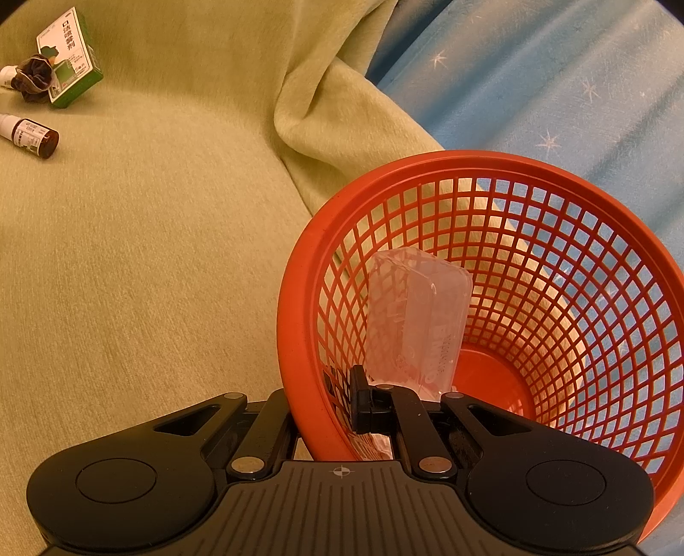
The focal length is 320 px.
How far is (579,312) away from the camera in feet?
0.619

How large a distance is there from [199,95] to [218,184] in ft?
0.652

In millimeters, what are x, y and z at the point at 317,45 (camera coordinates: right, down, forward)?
(-41, -384, 352)

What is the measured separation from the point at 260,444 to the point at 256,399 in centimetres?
12.3

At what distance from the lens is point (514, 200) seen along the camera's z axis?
0.204 meters

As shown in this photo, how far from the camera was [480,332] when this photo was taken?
27.3cm

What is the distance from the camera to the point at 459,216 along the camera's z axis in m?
0.226

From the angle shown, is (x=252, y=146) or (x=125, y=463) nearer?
(x=125, y=463)

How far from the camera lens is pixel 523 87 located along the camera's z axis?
0.422m

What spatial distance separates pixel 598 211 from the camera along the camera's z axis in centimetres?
15.5

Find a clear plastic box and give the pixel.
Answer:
(417, 325)

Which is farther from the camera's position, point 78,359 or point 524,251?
point 524,251

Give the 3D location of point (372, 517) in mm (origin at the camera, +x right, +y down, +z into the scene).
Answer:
(5, 34, 45)

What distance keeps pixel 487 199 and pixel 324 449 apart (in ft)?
0.712

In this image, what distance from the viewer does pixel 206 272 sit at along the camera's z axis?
0.718 ft

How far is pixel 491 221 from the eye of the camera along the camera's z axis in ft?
0.740

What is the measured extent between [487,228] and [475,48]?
0.520 m

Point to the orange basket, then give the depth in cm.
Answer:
[299, 307], 10.6 cm

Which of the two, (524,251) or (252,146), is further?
(252,146)
